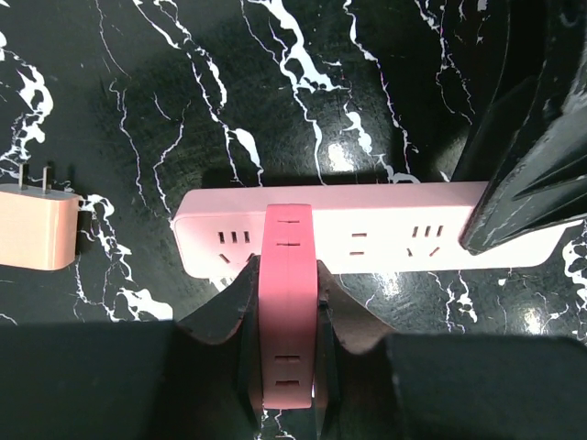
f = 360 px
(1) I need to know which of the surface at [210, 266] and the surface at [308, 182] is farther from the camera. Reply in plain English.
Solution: In terms of distance to the camera, between the surface at [210, 266] and the surface at [308, 182] the larger belongs to the surface at [308, 182].
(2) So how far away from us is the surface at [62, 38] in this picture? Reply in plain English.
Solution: In camera coordinates, the surface at [62, 38] has a depth of 0.201 metres.
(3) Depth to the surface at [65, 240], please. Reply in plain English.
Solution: The distance from the camera to the surface at [65, 240] comes out to 0.208 metres.
